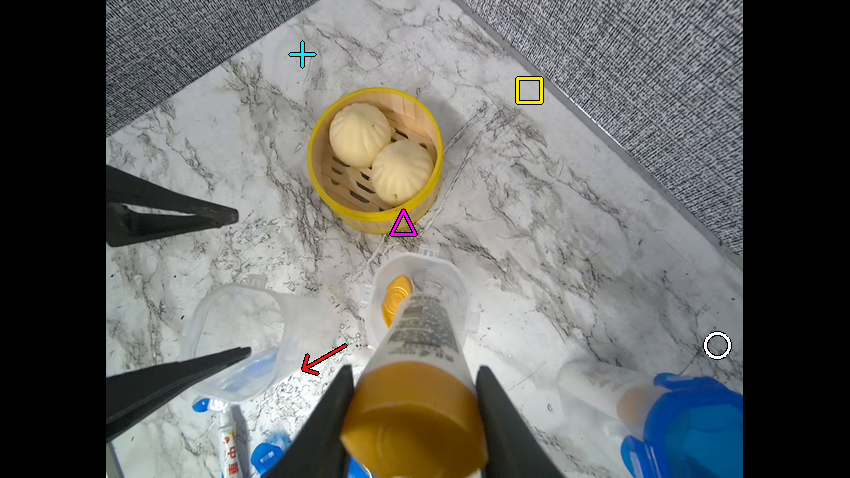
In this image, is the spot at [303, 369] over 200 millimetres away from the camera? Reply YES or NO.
YES.
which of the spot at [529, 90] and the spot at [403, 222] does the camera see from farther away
The spot at [529, 90].
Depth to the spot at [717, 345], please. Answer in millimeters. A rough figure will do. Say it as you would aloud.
Three hundred twenty-three millimetres.
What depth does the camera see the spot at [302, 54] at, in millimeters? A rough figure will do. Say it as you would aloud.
Four hundred twenty-six millimetres.
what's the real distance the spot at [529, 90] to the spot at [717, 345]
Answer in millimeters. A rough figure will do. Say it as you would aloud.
Three hundred seventy-nine millimetres.
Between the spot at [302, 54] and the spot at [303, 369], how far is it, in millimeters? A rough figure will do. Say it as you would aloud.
Four hundred forty-six millimetres.
